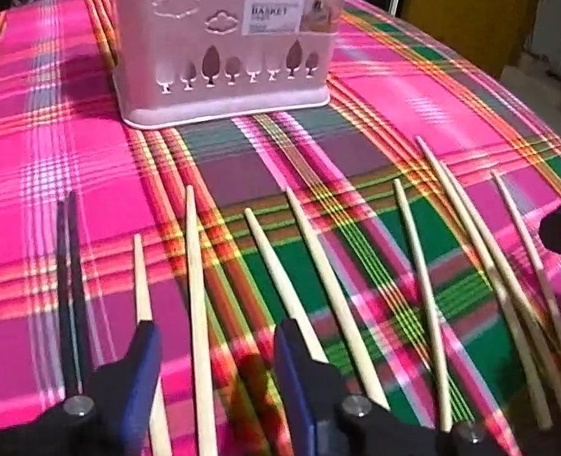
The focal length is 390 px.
1. Report the depth value at point column 142, row 286. Measure in mm. Digits only.
151
2. camera to point column 382, row 139 distance pls
Measure in mm. Digits only.
250
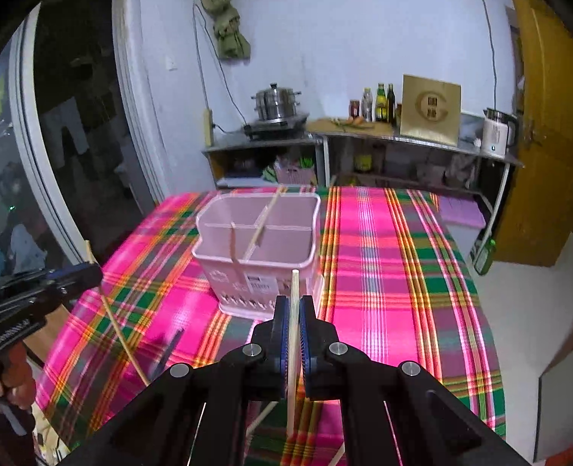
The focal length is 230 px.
3. Report the depth value at point column 345, row 54. Measure in mm. Digits only.
1126
4. camera to point column 131, row 395 distance pls
Measure in mm. Digits only.
209
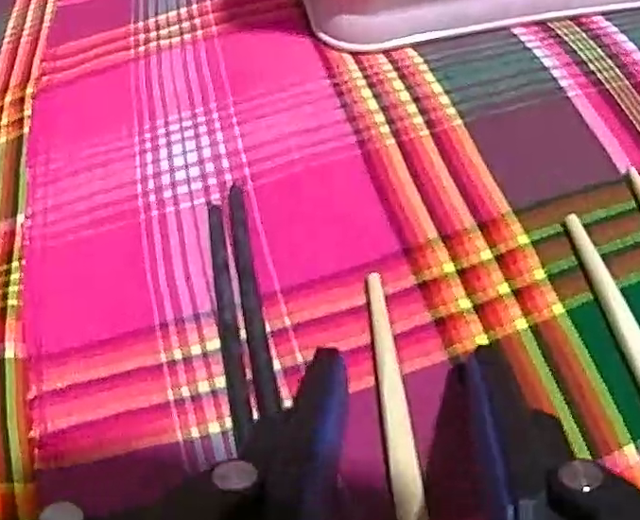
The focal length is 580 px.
5. Report the depth value at point column 410, row 296. Measure in mm. Digits only.
138
6. camera to point column 279, row 468 distance pls
Measure in mm. Digits only.
82
